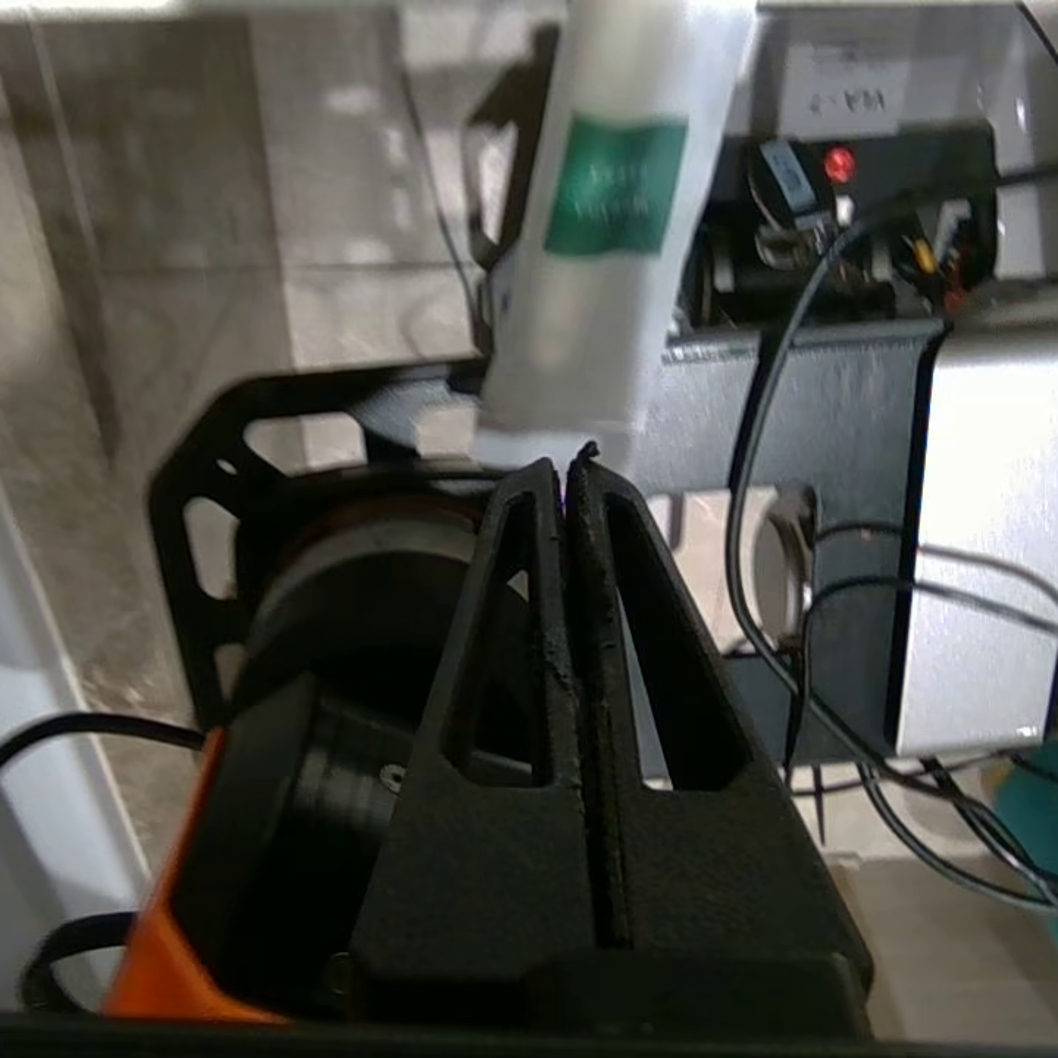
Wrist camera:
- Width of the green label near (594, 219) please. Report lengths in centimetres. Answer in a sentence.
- A gripper closing on the green label near (594, 219) needs an opening of about 2.4 cm.
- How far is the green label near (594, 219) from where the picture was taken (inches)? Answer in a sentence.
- The depth of the green label near (594, 219) is 7.7 in.
